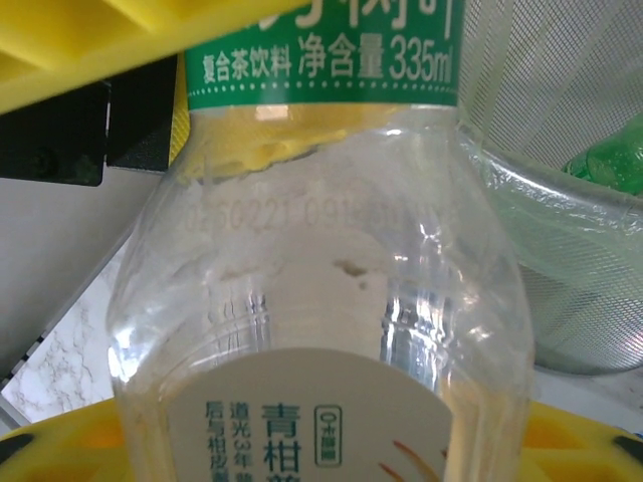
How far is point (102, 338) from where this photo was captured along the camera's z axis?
538 mm

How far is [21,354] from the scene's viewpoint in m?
0.60

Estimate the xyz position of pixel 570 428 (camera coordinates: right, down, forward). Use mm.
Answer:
(42, 31, 67)

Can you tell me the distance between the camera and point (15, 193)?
1.792 ft

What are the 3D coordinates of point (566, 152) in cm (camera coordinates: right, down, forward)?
(25.7, -9.7, 41.1)

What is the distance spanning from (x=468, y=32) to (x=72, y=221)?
61.9 cm

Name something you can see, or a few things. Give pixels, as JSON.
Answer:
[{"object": "clear bottle", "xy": [322, 272]}]

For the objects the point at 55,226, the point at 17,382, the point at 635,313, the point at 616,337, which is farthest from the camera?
the point at 55,226

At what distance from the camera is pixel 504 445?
64 mm

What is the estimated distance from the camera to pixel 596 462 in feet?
0.19

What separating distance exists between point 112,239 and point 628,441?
75.5 centimetres

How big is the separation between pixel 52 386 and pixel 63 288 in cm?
18.2

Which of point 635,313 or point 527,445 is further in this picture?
point 635,313

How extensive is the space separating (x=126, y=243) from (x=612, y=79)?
656 mm

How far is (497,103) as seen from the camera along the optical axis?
35.0 centimetres

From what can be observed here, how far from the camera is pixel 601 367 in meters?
0.34

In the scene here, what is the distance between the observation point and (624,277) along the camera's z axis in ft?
0.60

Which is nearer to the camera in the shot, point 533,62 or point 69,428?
point 69,428
